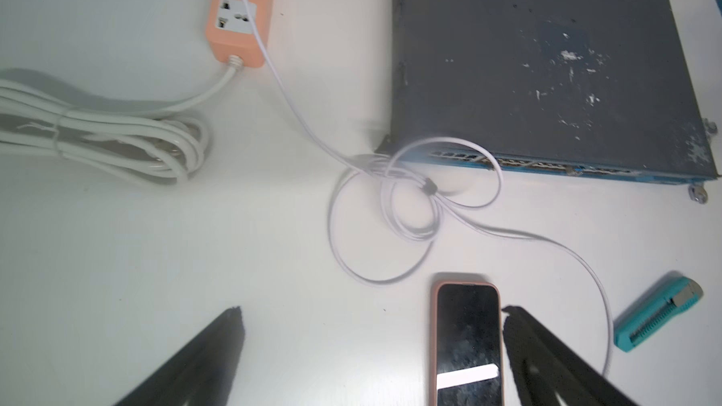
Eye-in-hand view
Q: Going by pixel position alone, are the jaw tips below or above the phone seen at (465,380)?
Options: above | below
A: above
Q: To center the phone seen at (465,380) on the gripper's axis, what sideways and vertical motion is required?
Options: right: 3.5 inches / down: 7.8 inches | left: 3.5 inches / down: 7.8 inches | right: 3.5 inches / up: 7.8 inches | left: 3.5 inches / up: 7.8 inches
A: right: 3.5 inches / down: 7.8 inches
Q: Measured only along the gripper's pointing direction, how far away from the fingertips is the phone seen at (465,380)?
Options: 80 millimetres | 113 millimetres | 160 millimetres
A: 80 millimetres
